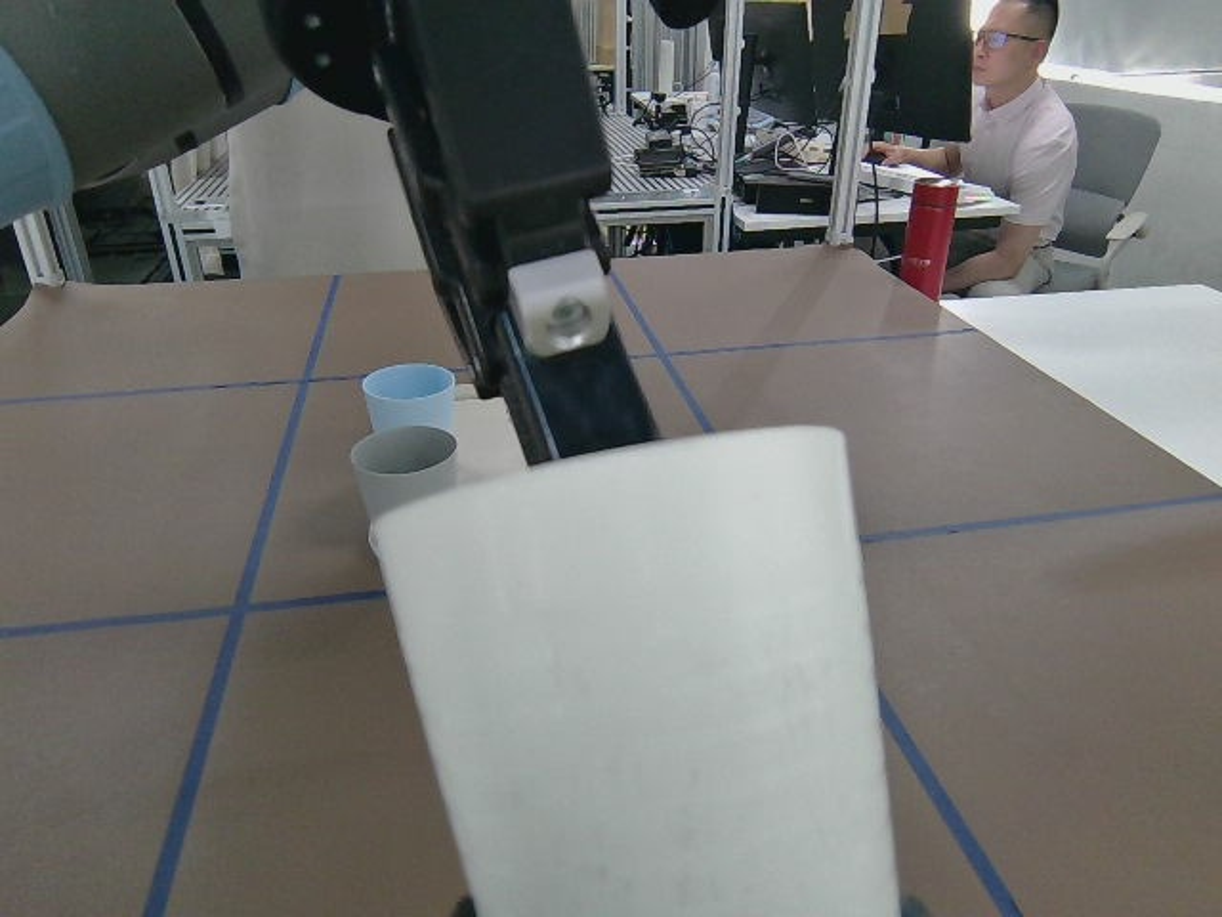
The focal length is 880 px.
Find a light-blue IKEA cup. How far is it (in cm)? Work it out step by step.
Location: (409, 392)
Edge pixels: (365, 397), (453, 397)
Size in the image = 453 - 365 = 88 px
Real size ~ 7.1 cm
Distance from the camera = focal length * real size / size in the image = 880 * 7.1 / 88 = 71.0 cm
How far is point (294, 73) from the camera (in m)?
0.219
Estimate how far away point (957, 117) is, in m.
1.963
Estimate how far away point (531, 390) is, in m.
0.177
